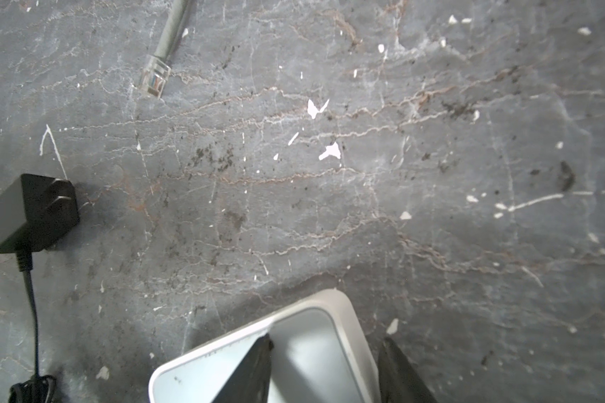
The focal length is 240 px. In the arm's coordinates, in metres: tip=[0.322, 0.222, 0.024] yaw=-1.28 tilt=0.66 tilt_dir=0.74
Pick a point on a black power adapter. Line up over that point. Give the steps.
Black power adapter: pixel (43, 220)
Spot straight below the gripper: (323, 348)
Error right in the image: about -0.196 m
Error up in the image: about 0.053 m
Image right, in the arm's axes = (cos(yaw), sin(yaw)) = (cos(-1.28), sin(-1.28)) = (0.287, -0.958)
Image up, in the arm's axes = (-sin(yaw), cos(yaw)) = (0.958, 0.287)
Move = error right * image right + error up * image up = -0.196 * (0.287, -0.958) + 0.053 * (0.958, 0.287) = (-0.005, 0.203) m
New position = tip + move = (0.322, 0.222) + (-0.005, 0.203) = (0.317, 0.425) m
Length of the move = sqrt((-0.005)^2 + 0.203^2) = 0.203 m
Lined up already (within 0.02 m)? 0.203 >= 0.02, so no
